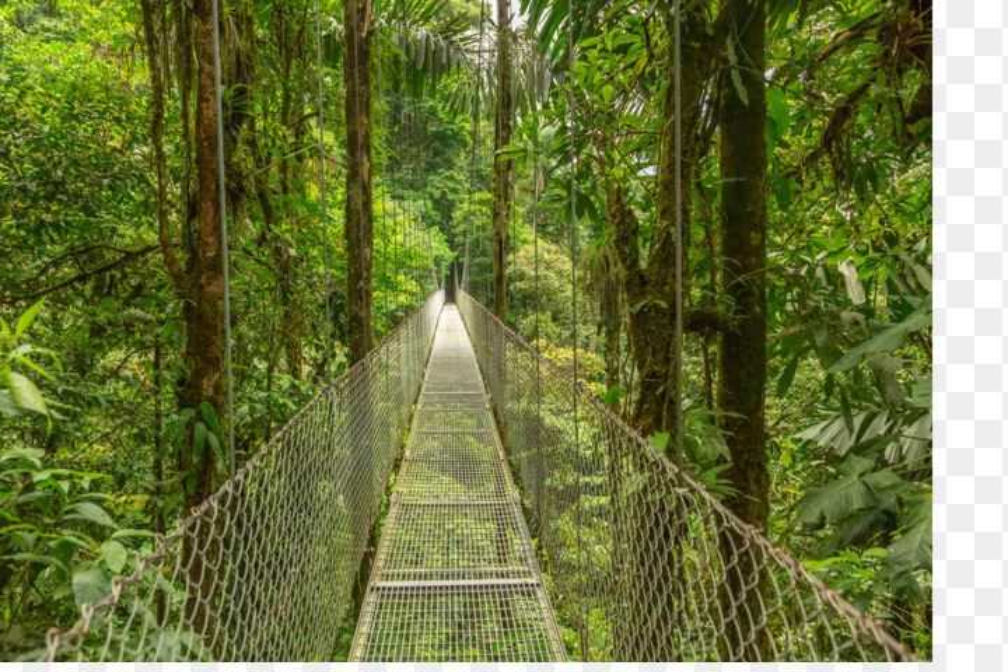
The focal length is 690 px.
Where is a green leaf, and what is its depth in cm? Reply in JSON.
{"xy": [885, 339], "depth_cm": 265.6}
